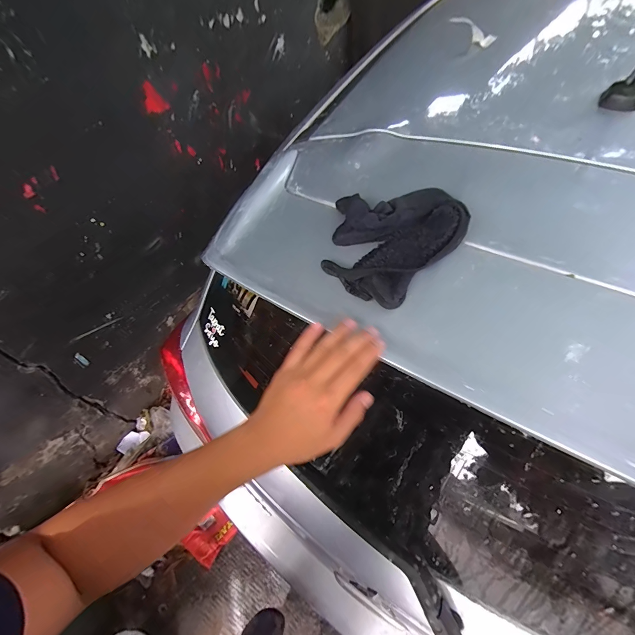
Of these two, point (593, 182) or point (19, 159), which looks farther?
point (19, 159)

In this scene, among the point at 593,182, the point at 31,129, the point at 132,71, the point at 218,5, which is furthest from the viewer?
the point at 218,5

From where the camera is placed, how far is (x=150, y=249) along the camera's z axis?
1246 millimetres

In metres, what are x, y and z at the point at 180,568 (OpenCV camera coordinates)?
(-0.588, 1.076, 1.398)

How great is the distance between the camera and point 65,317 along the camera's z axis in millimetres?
1068

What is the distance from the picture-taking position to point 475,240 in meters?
0.401

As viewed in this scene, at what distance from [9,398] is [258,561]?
3.683 feet

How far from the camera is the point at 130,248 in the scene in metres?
1.176

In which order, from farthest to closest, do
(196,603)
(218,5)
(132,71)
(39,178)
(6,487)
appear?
(196,603), (6,487), (218,5), (132,71), (39,178)

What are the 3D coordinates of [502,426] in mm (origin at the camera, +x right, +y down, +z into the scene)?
(242, 143, 427)

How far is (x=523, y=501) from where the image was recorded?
425 mm

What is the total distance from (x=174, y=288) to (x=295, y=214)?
1.088 m

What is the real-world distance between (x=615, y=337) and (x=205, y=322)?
0.713 m

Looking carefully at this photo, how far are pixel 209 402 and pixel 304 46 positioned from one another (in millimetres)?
1558

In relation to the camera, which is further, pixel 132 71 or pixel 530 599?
pixel 132 71

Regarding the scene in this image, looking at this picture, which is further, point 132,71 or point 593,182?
point 132,71

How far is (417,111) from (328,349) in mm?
477

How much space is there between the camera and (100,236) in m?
1.054

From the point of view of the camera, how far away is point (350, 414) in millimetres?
361

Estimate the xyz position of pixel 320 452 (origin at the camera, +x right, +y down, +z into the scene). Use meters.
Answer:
(0.003, 0.145, 0.350)

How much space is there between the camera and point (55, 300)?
3.357 ft

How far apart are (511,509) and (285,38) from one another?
5.643ft

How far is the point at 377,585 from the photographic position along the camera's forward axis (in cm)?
60.1
